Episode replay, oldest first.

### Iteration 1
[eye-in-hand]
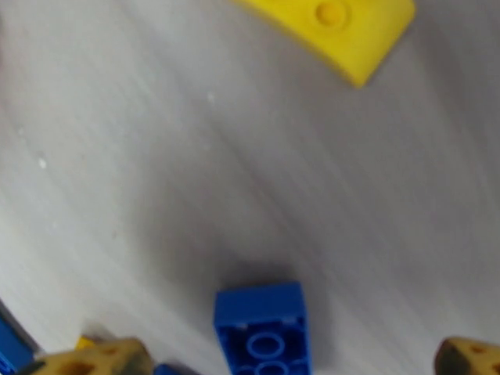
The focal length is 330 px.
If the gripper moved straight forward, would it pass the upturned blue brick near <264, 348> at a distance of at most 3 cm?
Yes

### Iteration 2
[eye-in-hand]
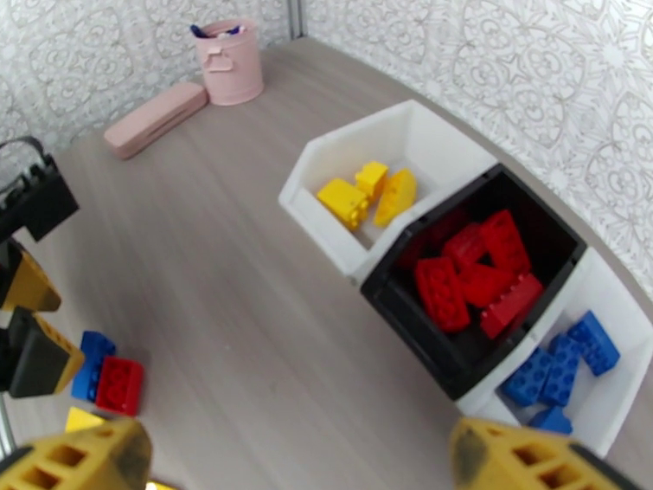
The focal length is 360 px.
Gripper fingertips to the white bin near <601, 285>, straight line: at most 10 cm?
No
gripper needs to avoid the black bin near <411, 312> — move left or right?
left
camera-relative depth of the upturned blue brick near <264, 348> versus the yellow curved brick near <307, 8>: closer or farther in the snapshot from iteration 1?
farther
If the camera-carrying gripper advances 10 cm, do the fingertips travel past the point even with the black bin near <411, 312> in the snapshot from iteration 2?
No
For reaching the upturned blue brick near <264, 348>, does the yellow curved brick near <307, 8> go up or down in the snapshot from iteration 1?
down
